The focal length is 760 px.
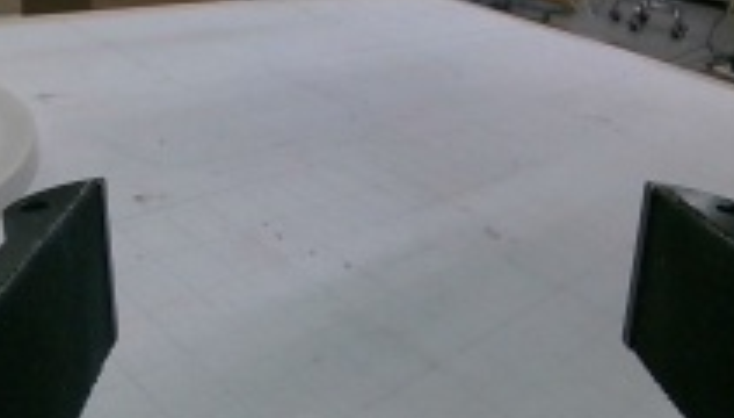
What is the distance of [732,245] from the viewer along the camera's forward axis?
0.295 feet

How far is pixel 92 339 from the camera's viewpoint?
10.1cm

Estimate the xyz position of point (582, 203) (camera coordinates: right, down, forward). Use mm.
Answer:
(101, -3, 369)

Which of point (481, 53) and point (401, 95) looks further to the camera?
point (481, 53)

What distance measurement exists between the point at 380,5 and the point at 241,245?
0.446 metres

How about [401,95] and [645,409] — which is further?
[401,95]

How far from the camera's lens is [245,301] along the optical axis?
252mm

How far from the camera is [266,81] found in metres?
0.449

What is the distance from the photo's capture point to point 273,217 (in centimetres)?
30.6

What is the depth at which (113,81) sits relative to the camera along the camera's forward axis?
0.408m

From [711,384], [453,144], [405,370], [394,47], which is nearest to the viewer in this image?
[711,384]

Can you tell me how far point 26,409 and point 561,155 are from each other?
0.375m

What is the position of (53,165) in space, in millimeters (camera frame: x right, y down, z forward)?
(-134, -18, 311)

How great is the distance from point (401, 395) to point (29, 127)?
0.205 metres

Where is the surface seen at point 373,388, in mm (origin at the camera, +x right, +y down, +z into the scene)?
(1, 53, 225)

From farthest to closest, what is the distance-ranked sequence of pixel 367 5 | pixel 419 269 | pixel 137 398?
pixel 367 5, pixel 419 269, pixel 137 398

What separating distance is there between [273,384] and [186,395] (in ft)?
0.083

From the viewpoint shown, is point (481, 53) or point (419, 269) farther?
point (481, 53)

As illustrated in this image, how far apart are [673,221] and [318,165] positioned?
0.260 m

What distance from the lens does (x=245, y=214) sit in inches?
11.96

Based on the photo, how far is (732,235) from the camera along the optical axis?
0.091 metres

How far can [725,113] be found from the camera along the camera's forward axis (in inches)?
21.77
